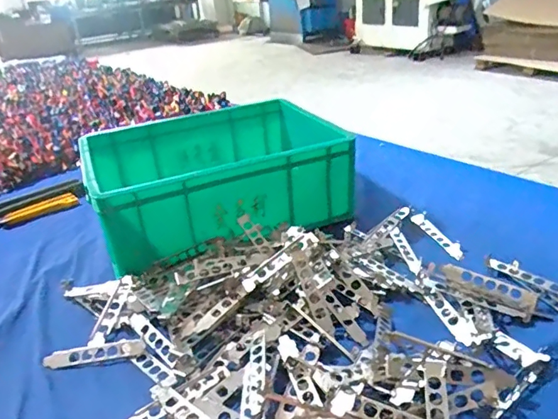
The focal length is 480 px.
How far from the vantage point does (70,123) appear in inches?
55.75

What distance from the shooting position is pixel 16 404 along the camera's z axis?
52.0 cm

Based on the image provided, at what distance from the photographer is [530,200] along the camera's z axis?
0.84 m

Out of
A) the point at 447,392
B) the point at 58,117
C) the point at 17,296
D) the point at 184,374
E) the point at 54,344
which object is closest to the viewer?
the point at 447,392

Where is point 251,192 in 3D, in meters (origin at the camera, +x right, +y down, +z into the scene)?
(-0.041, -0.026, 0.728)

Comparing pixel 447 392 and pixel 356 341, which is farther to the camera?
pixel 356 341

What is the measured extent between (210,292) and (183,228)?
14.1 cm

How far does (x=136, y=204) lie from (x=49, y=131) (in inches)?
34.04

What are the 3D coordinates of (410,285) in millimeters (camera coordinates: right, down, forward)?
(171, 100, 628)

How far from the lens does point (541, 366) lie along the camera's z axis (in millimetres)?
489

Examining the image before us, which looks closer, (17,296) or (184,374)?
(184,374)

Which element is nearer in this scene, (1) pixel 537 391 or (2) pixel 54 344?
(1) pixel 537 391

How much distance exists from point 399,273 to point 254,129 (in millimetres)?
489

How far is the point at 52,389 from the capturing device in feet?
1.77

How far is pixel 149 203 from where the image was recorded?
2.198ft

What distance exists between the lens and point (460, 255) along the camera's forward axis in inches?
27.48

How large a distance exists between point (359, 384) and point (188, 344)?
20.5cm

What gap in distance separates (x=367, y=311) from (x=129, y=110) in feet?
3.96

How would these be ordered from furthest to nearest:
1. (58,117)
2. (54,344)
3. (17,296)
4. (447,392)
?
1. (58,117)
2. (17,296)
3. (54,344)
4. (447,392)

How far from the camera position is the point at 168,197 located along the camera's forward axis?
680 mm

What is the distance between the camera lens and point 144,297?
637 mm

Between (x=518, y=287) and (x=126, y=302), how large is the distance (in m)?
0.50

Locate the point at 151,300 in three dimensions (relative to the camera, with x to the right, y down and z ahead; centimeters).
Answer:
(-16.6, 11.8, 62.5)
